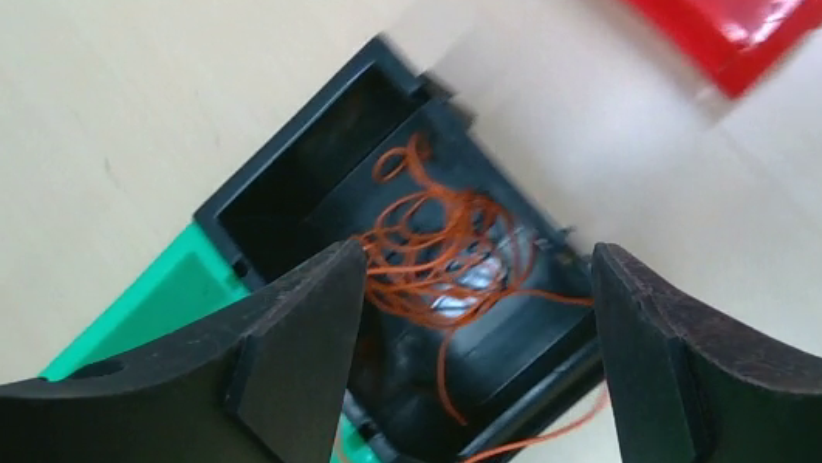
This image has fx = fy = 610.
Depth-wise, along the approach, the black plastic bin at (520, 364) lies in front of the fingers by 46 millimetres.
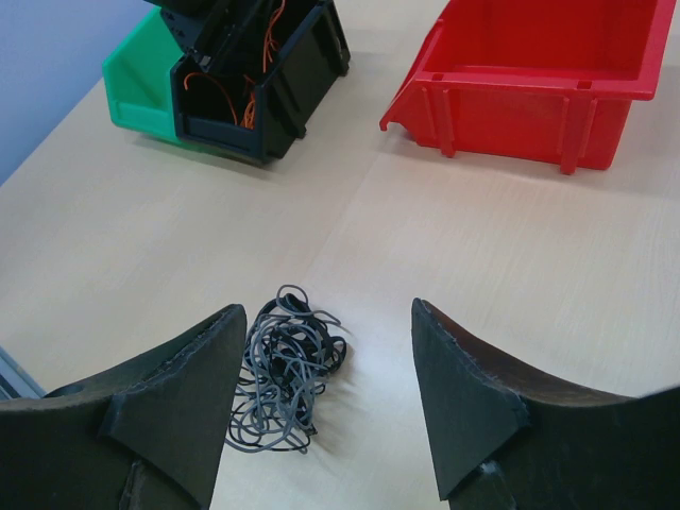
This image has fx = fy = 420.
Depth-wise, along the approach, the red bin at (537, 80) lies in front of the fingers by 163 millimetres.
